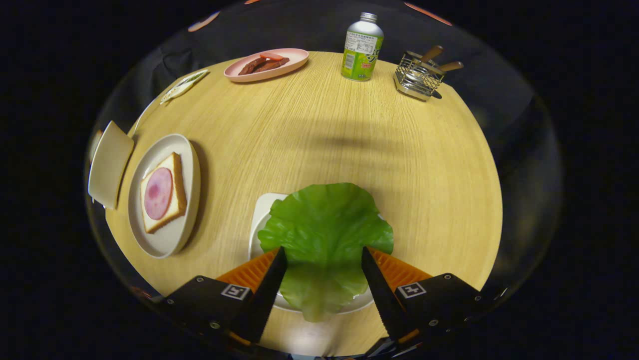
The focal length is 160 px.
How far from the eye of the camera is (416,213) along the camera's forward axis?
0.544 ft

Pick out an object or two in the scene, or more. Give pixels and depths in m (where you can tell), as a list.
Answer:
- cream plate (187, 227): 0.126 m
- lettuce leaf (323, 234): 0.135 m
- small white tray (261, 220): 0.150 m
- pale toaster (110, 165)

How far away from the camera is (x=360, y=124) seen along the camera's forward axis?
0.206 metres

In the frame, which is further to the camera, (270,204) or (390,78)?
(390,78)

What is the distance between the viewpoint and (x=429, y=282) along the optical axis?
0.065 metres

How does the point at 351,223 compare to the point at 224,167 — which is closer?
the point at 351,223

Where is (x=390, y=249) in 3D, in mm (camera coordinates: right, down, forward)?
(63, 69, 137)

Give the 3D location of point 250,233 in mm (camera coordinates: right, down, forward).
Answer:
(-78, 57, 155)

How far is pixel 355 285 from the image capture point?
0.393ft

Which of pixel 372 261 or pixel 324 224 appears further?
pixel 324 224

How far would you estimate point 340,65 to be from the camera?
27.4 centimetres

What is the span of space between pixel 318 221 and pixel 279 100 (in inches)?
8.67

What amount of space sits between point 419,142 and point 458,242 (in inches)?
6.76

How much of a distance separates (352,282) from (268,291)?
74 mm

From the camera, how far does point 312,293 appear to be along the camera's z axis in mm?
116

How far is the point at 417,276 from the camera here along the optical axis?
0.268 feet

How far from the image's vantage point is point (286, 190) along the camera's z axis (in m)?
0.173

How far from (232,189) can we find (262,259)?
0.103m
